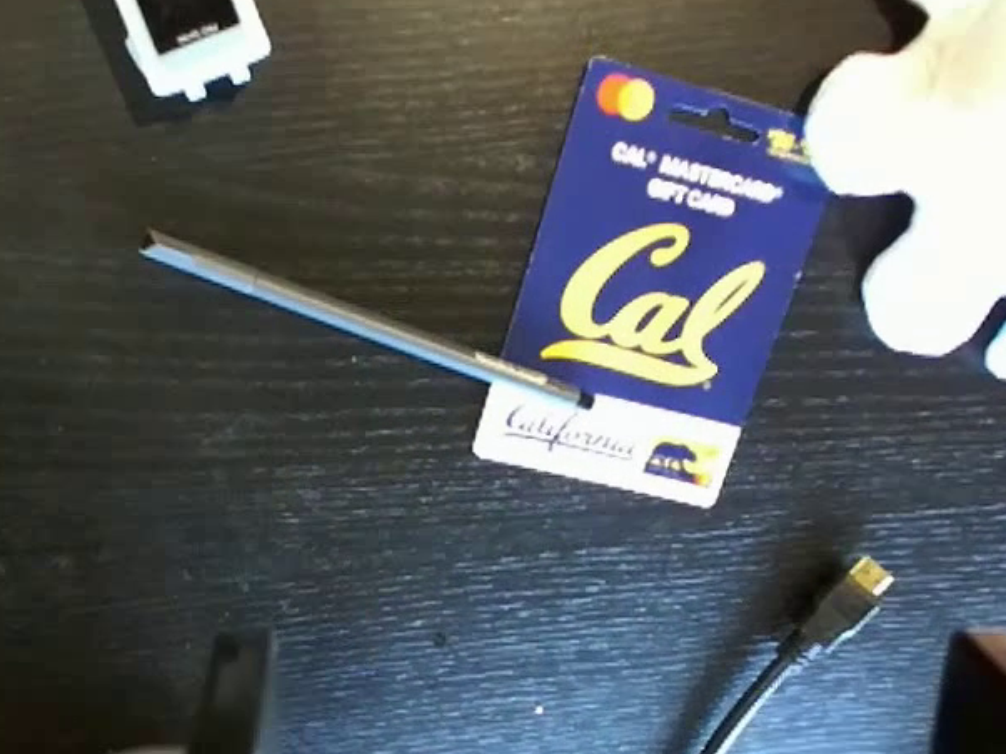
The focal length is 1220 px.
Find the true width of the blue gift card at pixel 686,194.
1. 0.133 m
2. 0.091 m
2.
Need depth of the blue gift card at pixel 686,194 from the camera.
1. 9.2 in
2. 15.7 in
2.
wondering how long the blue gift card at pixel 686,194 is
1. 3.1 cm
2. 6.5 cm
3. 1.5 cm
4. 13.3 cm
4.
